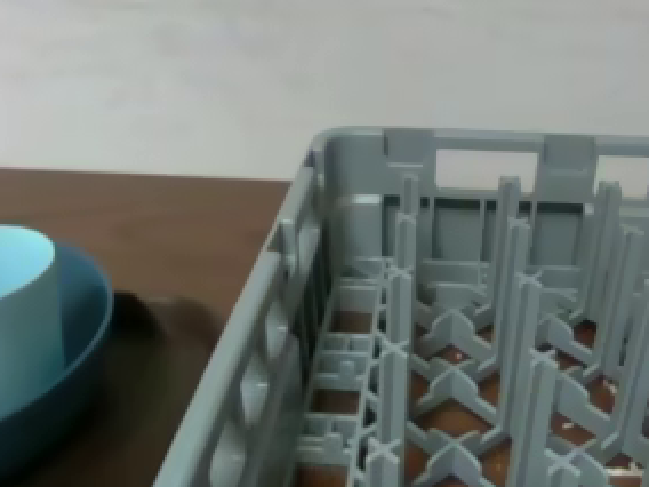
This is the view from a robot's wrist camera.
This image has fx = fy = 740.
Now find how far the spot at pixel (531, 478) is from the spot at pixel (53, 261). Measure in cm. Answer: 21.7 centimeters
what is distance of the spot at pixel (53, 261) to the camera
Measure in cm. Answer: 32.6 centimeters
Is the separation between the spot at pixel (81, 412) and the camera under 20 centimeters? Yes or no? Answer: No
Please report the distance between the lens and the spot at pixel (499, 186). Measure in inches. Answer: 16.2 inches
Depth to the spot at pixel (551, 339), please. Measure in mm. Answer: 415 millimeters
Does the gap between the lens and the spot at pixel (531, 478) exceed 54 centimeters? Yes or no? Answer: No
